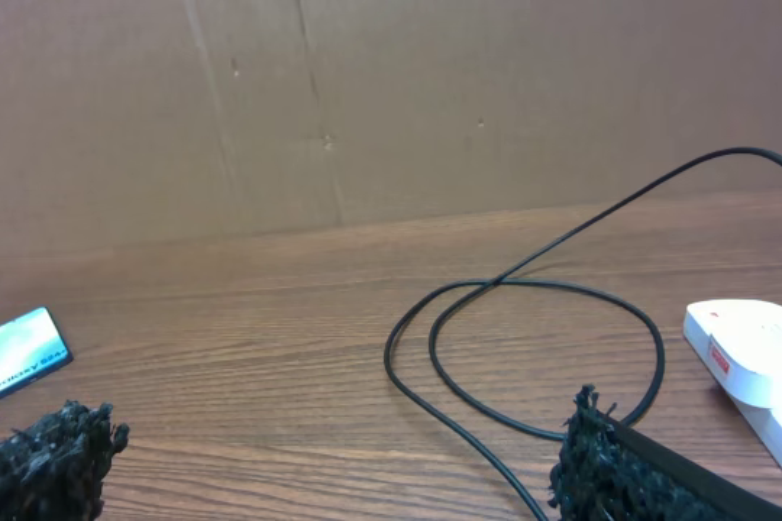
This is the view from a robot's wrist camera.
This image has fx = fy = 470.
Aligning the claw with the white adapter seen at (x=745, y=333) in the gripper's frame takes 23.3 centimetres to the right and 8.0 centimetres down.
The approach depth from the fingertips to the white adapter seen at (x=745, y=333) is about 15.7 centimetres.
